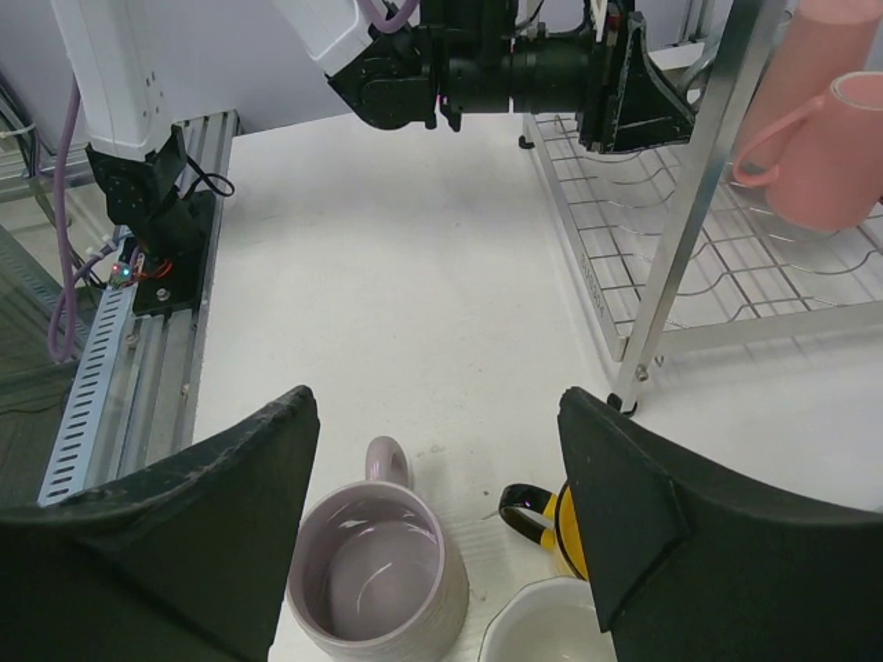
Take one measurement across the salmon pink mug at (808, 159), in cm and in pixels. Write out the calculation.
Real size ≈ 10.1 cm
Endpoints: (808, 101), (808, 226)
Apparent size = 226 - 101 = 125 px
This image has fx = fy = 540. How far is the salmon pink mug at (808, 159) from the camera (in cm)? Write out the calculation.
Distance = focal length * real size / apparent size = 540 * 10.1 / 125 = 43.6 cm
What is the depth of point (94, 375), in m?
0.517
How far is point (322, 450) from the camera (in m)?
0.433
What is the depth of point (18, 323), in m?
1.039
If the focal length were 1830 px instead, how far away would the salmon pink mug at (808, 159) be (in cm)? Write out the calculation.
Distance = focal length * real size / apparent size = 1830 * 10.1 / 125 = 147.9 cm
